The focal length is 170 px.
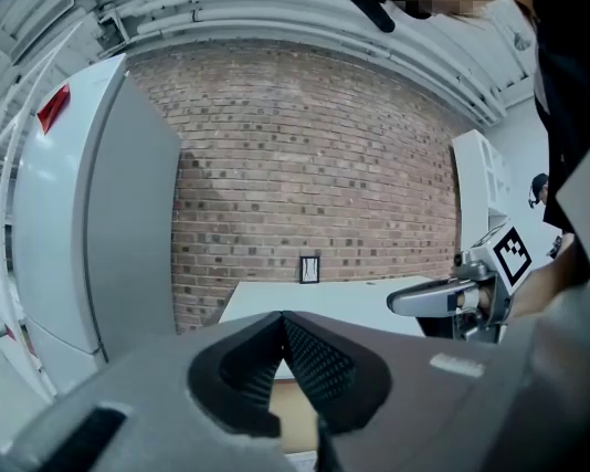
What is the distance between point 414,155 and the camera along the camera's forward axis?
1.063 meters

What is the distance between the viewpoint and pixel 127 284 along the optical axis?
0.388 m

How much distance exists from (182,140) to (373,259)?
1.347 metres

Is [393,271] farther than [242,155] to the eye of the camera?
Yes

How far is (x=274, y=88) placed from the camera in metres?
0.840

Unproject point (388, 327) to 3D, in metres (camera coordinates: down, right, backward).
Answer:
(0.288, 0.298, -0.463)

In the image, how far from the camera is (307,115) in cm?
88.8

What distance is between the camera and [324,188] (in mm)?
922

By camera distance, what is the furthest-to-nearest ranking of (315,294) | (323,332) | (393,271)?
(393,271), (315,294), (323,332)

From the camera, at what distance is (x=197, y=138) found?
0.764m

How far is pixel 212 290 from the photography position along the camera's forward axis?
32.20 inches

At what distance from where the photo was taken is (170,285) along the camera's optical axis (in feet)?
2.284

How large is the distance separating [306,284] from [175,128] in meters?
1.188

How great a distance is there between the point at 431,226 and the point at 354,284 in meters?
0.816

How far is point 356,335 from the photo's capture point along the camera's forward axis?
0.073m

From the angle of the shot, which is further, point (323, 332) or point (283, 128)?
point (283, 128)

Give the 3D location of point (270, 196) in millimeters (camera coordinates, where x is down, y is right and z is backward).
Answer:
(-212, -130, -863)

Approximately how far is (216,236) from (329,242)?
24.52 inches

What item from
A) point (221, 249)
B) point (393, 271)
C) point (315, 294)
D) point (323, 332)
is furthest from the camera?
point (393, 271)

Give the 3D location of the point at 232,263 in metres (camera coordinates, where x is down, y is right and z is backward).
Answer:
(0.148, -0.327, -0.836)

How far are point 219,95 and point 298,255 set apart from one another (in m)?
1.093

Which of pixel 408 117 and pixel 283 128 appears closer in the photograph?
pixel 283 128

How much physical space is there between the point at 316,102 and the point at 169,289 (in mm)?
1391
